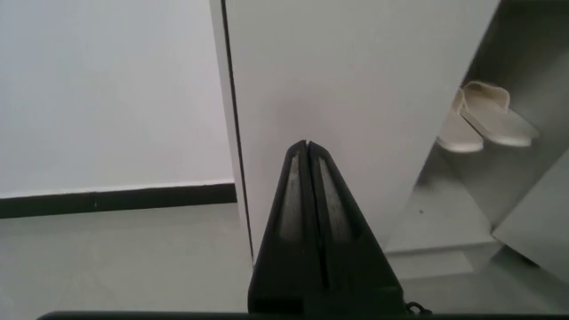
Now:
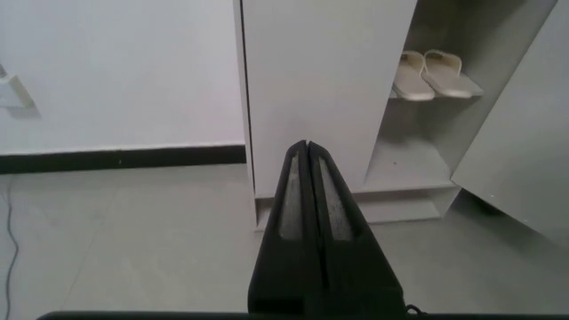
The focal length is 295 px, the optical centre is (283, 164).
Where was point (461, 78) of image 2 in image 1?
[510, 116]
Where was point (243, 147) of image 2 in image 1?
[238, 185]
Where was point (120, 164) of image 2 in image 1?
[94, 207]
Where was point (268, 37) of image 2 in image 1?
[262, 88]
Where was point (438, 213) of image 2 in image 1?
[473, 269]
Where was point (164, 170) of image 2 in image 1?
[147, 212]
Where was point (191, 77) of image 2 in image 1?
[173, 111]
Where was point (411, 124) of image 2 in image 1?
[436, 158]
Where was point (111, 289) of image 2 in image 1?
out of view
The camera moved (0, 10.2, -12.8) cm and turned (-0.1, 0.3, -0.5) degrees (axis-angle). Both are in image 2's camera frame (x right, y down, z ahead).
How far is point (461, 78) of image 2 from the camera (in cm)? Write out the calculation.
Same point in image 1: (510, 116)
Lens distortion: small
Corrected for the turn = (510, 116) rotated by (0.1, -0.3, 0.5) degrees = (508, 118)
Disparity in x = 508 - 461 = 47 px
Pixels from centre = 508 - 283 = 225 px
Depth = (focal length × move right - pixels from centre × move ahead) / disparity = (295 × 0 - 225 × (-12.8)) / 47 = (0 - (-2880)) / 47 = 2880 / 47 = 61.3 cm
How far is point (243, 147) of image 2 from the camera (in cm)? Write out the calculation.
Same point in image 1: (238, 185)
Lens distortion: small
Corrected for the turn = (238, 185) rotated by (0.1, -0.3, 0.5) degrees = (236, 184)
Disparity in y = 184 - 147 = 37 px
Pixels from centre = 184 - 164 = 20 px
Depth = (focal length × move down - pixels from centre × move ahead) / disparity = (295 × 10.2 - 20 × (-12.8)) / 37 = (3009 - (-256)) / 37 = 3265 / 37 = 88.2 cm
